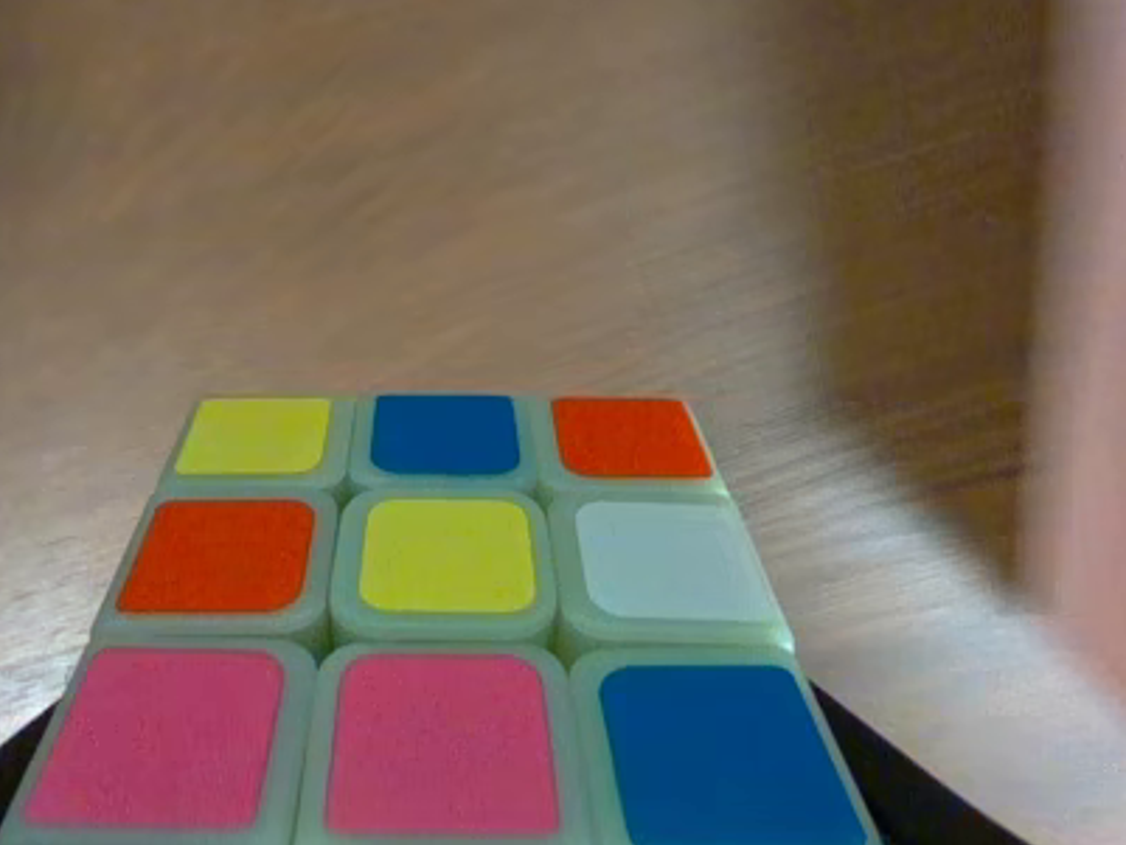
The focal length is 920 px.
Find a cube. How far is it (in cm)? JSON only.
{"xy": [442, 770], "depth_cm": 6.0}
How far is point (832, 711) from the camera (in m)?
0.075
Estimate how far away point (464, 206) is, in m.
0.204
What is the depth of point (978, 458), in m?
0.245
